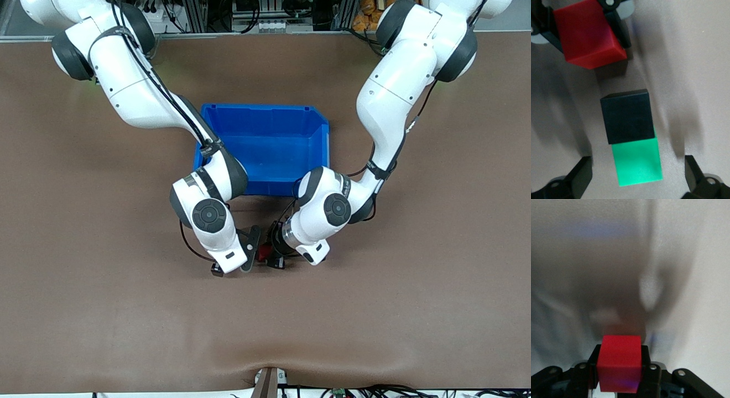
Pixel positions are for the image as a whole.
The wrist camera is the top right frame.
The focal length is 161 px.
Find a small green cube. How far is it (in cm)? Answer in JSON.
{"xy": [638, 164], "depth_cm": 11.8}
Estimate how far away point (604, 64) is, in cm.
14.0
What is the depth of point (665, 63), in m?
0.144
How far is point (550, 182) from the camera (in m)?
0.103
